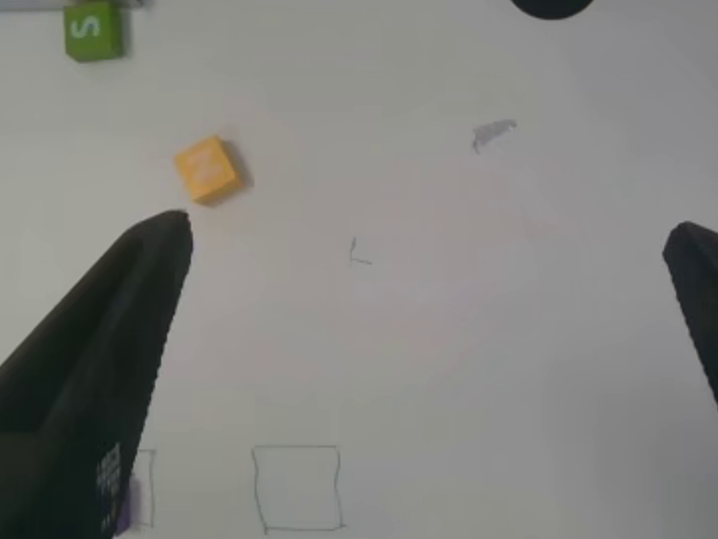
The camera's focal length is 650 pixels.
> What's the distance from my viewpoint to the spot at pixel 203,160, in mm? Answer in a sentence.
Along the camera's viewing axis, the spot at pixel 203,160 is 373 millimetres out.
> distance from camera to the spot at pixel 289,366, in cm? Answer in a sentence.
The estimated depth of the spot at pixel 289,366 from the camera is 37.6 centimetres.
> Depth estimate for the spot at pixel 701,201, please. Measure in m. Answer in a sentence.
The camera is separated from the spot at pixel 701,201 by 0.361 metres.
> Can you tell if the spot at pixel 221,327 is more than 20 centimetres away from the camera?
Yes.
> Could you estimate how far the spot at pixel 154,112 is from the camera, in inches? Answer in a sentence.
In camera coordinates, the spot at pixel 154,112 has a depth of 15.5 inches.
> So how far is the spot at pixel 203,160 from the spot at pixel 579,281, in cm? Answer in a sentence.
In the real scene, the spot at pixel 203,160 and the spot at pixel 579,281 are separated by 22.6 centimetres, point to point.
